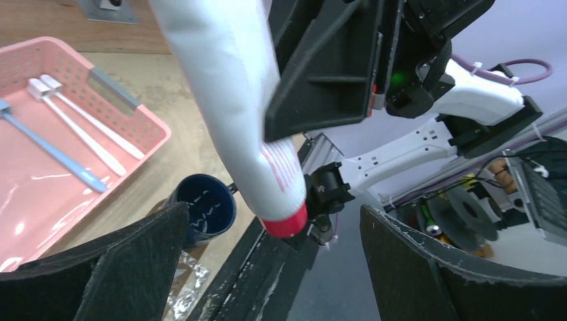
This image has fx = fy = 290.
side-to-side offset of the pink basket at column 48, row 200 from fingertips The left/right displacement of the pink basket at column 48, row 200 relative to the tool tip is 30.2 cm to the left.
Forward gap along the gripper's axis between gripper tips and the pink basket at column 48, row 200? Along the tool axis, the pink basket at column 48, row 200 sits beyond the tool tip by 12.8 cm.
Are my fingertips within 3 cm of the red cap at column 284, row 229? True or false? True.
